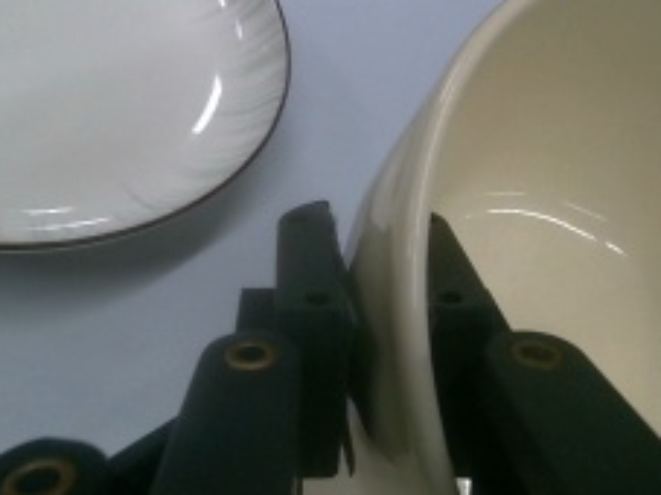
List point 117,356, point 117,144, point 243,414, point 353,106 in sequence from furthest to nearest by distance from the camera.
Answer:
point 353,106
point 117,144
point 117,356
point 243,414

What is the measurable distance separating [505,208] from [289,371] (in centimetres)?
8.8

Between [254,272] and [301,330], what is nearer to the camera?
[301,330]

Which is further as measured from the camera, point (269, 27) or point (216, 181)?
point (269, 27)

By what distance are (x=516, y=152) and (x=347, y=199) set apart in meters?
0.119

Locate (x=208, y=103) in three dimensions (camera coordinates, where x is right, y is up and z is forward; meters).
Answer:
(-0.044, 0.052, 0.224)

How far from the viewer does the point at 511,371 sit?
0.064m

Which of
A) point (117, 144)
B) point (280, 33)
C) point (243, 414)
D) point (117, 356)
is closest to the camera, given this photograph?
point (243, 414)

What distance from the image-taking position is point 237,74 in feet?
0.745

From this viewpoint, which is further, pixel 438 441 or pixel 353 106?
pixel 353 106

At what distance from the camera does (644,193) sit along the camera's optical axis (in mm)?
135

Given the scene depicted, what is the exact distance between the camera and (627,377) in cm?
13.7

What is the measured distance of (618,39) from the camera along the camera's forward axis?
10.5 centimetres

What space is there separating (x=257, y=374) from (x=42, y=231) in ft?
0.442

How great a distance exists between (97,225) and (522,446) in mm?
153

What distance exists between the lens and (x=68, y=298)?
183mm

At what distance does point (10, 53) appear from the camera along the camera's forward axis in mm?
203

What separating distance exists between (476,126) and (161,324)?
11.7 cm

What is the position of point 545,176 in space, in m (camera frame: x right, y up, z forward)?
(0.046, 0.015, 0.136)

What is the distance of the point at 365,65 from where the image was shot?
284 mm

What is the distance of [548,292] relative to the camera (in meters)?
0.142

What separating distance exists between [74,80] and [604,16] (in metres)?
0.172

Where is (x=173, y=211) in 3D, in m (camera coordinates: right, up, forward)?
(-0.045, 0.011, 0.180)
